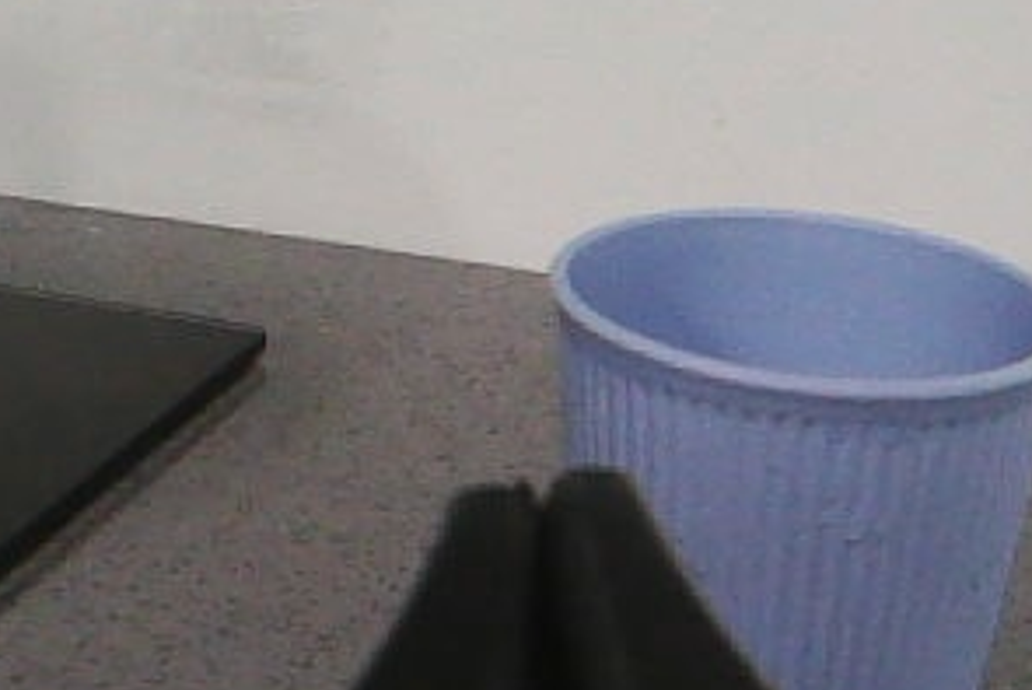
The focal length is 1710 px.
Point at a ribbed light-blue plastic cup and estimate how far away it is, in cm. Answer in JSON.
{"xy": [816, 394], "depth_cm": 23.4}
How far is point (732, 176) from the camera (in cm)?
57.8
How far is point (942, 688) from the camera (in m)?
0.26
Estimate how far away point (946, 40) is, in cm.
54.9
